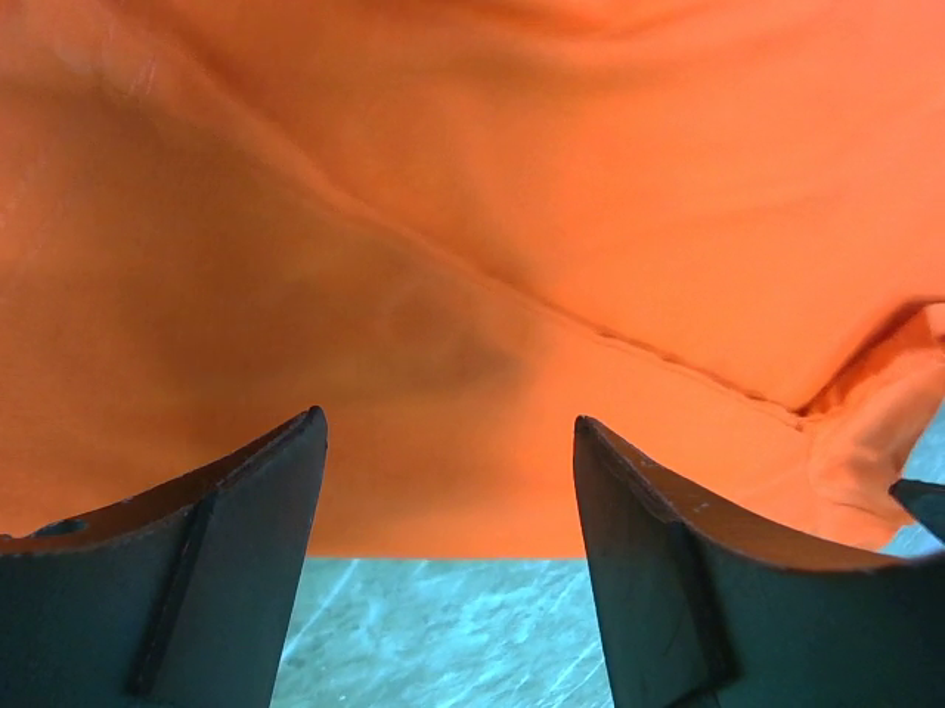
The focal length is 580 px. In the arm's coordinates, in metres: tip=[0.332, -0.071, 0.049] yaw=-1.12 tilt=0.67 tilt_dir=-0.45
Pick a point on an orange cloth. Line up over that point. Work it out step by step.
Orange cloth: pixel (464, 224)
Spot straight below the gripper: (391, 369)
Offset right in the image ≈ 0.024 m
Offset up in the image ≈ 0.042 m
Image right, in the arm's axes = (cos(yaw), sin(yaw)) = (cos(-1.12), sin(-1.12)) = (0.436, -0.900)
Image up, in the arm's axes = (-sin(yaw), cos(yaw)) = (0.900, 0.436)
Move = offset right × image right + offset up × image up = 0.024 × (0.436, -0.900) + 0.042 × (0.900, 0.436) = (0.048, -0.003) m
Goal = tip + move = (0.332, -0.071) + (0.048, -0.003) = (0.380, -0.074) m
Length of the move = √(0.048² + (-0.003)²) = 0.048 m
Lined up before moving (within 0.02 m)? 0.048 ≥ 0.02, so no
